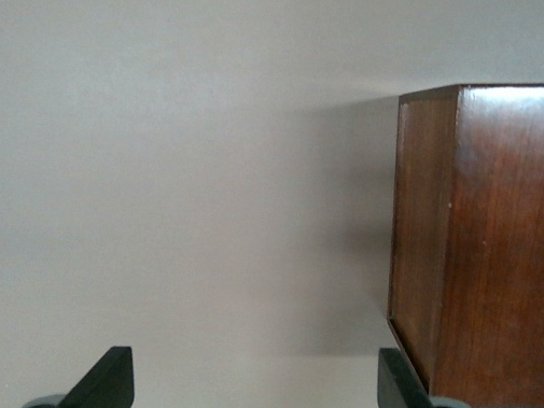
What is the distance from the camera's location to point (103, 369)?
0.421ft

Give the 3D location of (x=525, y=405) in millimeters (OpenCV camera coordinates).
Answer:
(276, 219, 440)

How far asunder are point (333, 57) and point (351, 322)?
1.312 ft

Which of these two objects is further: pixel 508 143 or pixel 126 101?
pixel 126 101

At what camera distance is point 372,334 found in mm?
658

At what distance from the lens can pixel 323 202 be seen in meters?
0.619

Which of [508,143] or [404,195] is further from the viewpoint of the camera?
[404,195]

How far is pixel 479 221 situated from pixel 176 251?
428 millimetres

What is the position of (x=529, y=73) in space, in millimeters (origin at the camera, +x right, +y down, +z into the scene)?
(358, -181, 572)

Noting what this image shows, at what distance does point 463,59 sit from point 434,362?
40.3cm

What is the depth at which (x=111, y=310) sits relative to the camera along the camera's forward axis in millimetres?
666

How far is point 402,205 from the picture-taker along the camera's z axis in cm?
57.1

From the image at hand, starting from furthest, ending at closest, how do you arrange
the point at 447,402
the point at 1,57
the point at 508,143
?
the point at 1,57, the point at 508,143, the point at 447,402

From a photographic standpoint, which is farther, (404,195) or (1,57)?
(1,57)

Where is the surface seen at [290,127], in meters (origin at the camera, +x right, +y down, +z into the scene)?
(0.026, -0.109, 0.599)

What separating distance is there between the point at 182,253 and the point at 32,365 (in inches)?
12.87

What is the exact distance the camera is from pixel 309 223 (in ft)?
2.052

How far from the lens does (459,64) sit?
0.573m

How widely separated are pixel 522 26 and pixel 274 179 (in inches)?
15.73

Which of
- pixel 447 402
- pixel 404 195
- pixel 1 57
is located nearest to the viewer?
pixel 447 402

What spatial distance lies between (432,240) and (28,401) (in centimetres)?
70.5

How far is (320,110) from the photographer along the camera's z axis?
0.593 metres

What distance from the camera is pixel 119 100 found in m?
0.601
